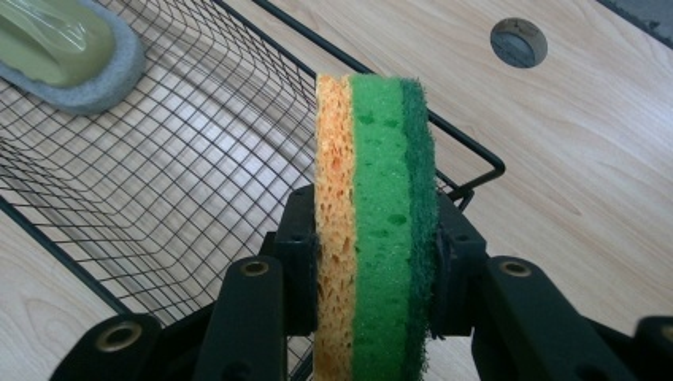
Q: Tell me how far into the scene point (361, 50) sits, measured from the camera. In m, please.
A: 0.27m
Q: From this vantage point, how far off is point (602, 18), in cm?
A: 30cm
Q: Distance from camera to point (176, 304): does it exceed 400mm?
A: no
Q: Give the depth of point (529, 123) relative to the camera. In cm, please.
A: 27cm
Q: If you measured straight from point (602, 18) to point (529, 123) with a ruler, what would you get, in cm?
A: 13cm
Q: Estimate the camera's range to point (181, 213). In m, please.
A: 0.23m
